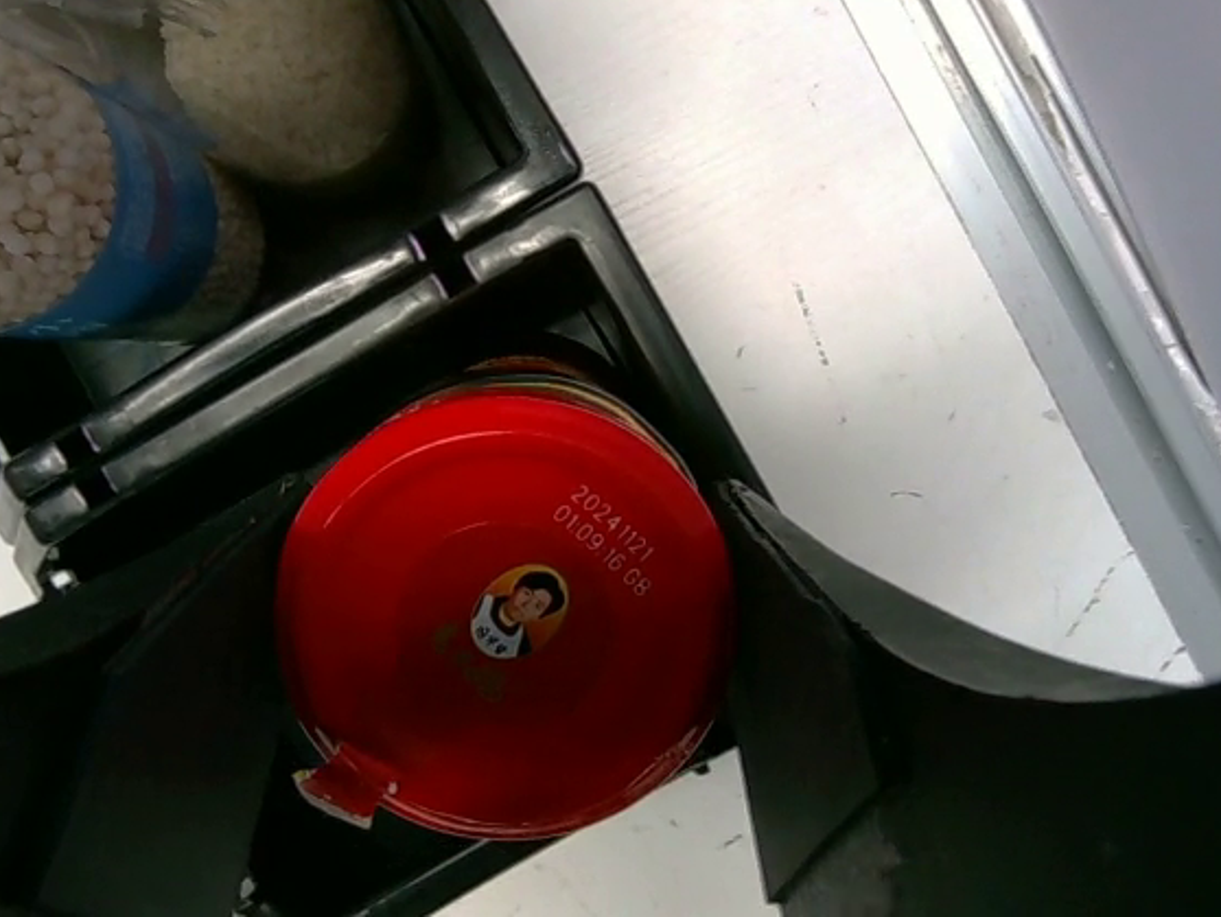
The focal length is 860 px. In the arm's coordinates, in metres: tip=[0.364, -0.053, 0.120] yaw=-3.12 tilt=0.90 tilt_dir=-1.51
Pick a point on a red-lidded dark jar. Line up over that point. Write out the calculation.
Red-lidded dark jar: pixel (506, 633)
Where the gripper would land: (513, 500)
Gap right in the image ≈ 0.003 m
Gap up in the image ≈ -0.013 m
Image right, in the arm's axes = (cos(yaw), sin(yaw)) = (cos(-3.12), sin(-3.12)) = (-1.000, -0.022)
Image up, in the arm's axes = (-sin(yaw), cos(yaw)) = (0.022, -1.000)
Move = gap right * image right + gap up * image up = 0.003 * (-1.000, -0.022) + (-0.013) * (0.022, -1.000) = (-0.003, 0.013) m
Goal = tip + move = (0.364, -0.053) + (-0.003, 0.013) = (0.361, -0.040) m
Distance to move = sqrt((-0.003)^2 + 0.013^2) = 0.013 m
Lined up before the move (within 0.02 m)? 0.013 < 0.02, so yes
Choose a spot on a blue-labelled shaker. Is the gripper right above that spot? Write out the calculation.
Blue-labelled shaker: pixel (68, 228)
Where the gripper would land: (513, 500)
Gap right in the image ≈ -0.083 m
Gap up in the image ≈ 0.049 m
Image right, in the arm's axes = (cos(yaw), sin(yaw)) = (cos(-3.12), sin(-3.12)) = (-1.000, -0.022)
Image up, in the arm's axes = (-sin(yaw), cos(yaw)) = (0.022, -1.000)
Move = gap right * image right + gap up * image up = -0.083 * (-1.000, -0.022) + 0.049 * (0.022, -1.000) = (0.084, -0.047) m
Goal = tip + move = (0.364, -0.053) + (0.084, -0.047) = (0.448, -0.100) m
Distance to move = sqrt(0.084^2 + (-0.047)^2) = 0.096 m
Lined up (within 0.02 m)? 0.096 >= 0.02, so no
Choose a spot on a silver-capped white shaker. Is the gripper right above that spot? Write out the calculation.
Silver-capped white shaker: pixel (14, 173)
Where the gripper would land: (513, 500)
Gap right in the image ≈ -0.081 m
Gap up in the image ≈ 0.053 m
Image right, in the arm's axes = (cos(yaw), sin(yaw)) = (cos(-3.12), sin(-3.12)) = (-1.000, -0.022)
Image up, in the arm's axes = (-sin(yaw), cos(yaw)) = (0.022, -1.000)
Move = gap right * image right + gap up * image up = -0.081 * (-1.000, -0.022) + 0.053 * (0.022, -1.000) = (0.082, -0.051) m
Goal = tip + move = (0.364, -0.053) + (0.082, -0.051) = (0.446, -0.104) m
Distance to move = sqrt(0.082^2 + (-0.051)^2) = 0.097 m
Lined up (within 0.02 m)? 0.097 >= 0.02, so no
